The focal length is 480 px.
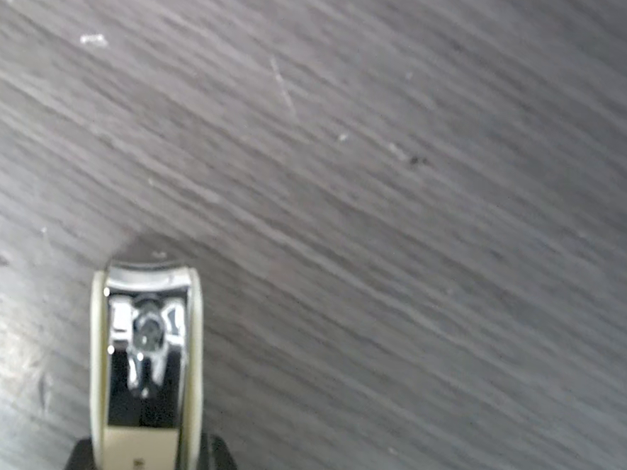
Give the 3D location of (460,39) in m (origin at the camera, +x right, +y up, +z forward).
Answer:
(0.024, 0.032, 0.091)

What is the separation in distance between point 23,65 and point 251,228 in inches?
1.98

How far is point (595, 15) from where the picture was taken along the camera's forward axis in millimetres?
96

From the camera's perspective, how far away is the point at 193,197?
0.283 ft

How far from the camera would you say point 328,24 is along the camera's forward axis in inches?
3.34

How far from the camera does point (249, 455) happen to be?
0.101m

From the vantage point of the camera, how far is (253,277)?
0.093m

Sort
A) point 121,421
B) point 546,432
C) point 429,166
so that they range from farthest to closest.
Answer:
point 546,432 → point 429,166 → point 121,421

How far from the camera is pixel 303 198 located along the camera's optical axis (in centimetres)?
9.2

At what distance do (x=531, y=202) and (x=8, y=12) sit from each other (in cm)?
10.0

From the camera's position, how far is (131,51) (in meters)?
0.077

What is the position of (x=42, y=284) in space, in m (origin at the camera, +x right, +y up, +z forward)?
(-0.051, -0.009, 0.082)

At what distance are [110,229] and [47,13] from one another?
38 millimetres

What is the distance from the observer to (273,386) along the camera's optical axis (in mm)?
99

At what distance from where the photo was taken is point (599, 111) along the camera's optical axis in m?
0.101

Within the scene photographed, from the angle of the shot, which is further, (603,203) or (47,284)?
(603,203)

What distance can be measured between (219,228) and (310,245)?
0.68 inches

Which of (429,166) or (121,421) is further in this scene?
(429,166)

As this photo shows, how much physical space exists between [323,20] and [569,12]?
4.1 cm

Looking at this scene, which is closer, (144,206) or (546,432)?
(144,206)

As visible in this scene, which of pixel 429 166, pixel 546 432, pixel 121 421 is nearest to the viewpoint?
pixel 121 421

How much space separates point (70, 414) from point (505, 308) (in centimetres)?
8.6

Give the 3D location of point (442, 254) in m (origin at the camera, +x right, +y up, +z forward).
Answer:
(0.022, -0.003, 0.101)
